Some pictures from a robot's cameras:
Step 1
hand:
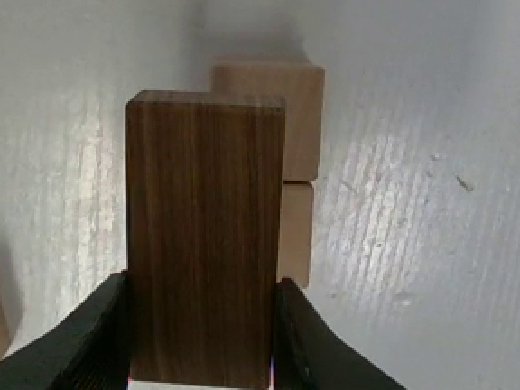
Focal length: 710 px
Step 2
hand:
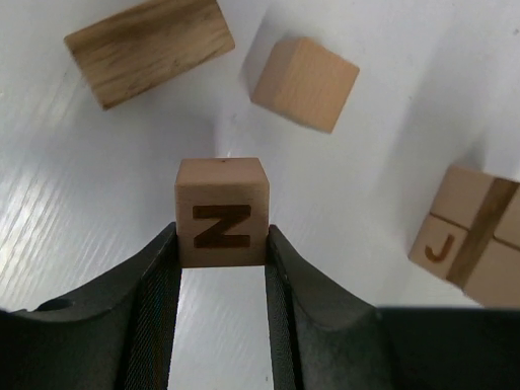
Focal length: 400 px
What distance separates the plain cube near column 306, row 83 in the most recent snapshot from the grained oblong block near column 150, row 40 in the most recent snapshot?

0.063m.

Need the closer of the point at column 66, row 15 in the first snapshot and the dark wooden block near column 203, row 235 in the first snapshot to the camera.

The dark wooden block near column 203, row 235 in the first snapshot.

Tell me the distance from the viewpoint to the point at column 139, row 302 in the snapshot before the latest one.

0.141m.

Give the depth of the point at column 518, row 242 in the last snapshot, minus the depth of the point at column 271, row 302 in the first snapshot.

0.044m.

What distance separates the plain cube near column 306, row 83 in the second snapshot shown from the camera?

0.158m.

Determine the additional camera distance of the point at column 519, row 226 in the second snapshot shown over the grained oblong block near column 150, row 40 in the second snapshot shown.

0.038m.

